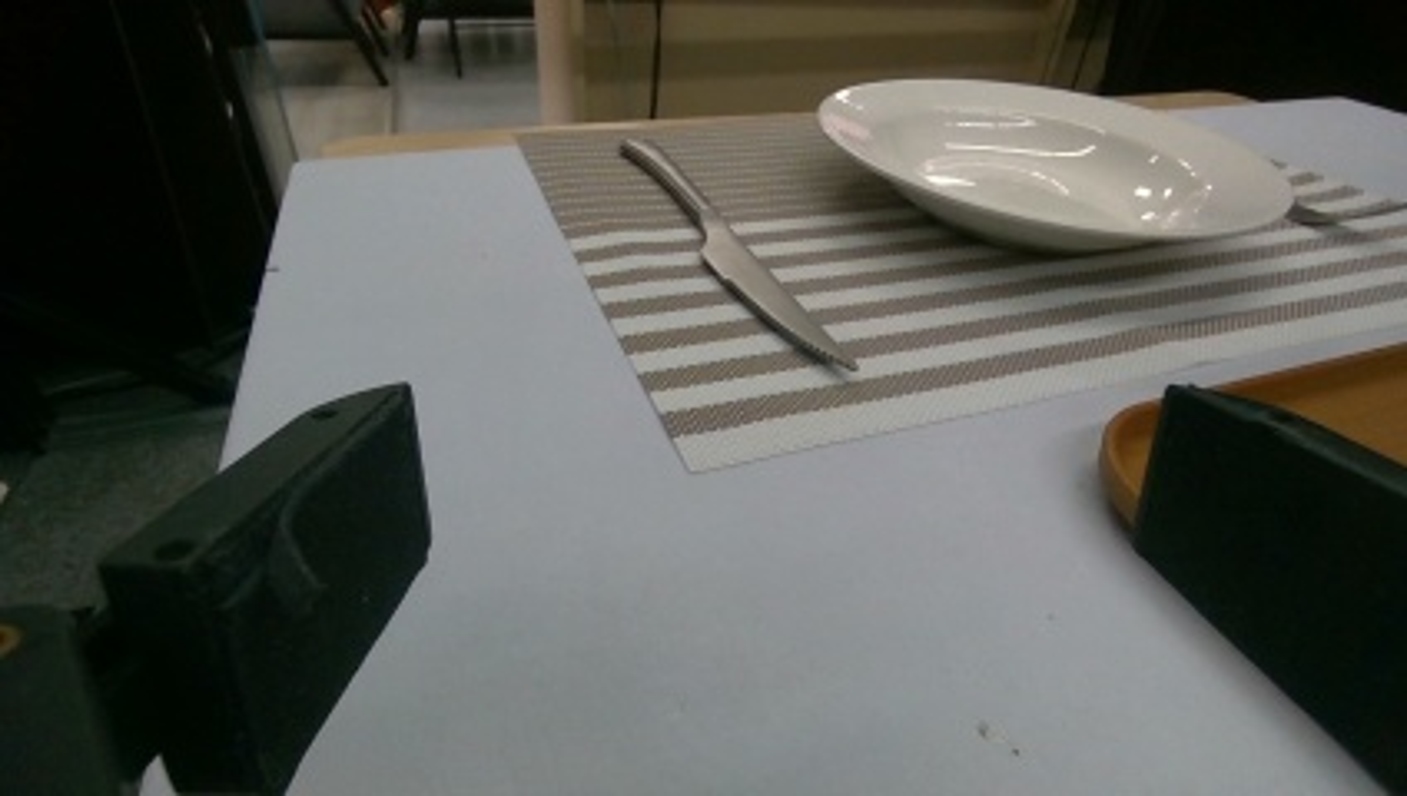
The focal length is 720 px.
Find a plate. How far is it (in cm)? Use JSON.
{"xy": [1053, 170], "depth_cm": 39.3}
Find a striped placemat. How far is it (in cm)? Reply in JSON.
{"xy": [980, 326], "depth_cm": 27.1}
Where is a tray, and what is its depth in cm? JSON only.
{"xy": [1345, 389], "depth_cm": 24.3}
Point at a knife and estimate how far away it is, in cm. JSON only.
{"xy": [731, 260], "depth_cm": 29.5}
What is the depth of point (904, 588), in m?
0.173
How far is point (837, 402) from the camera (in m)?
0.229
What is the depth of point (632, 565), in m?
0.174
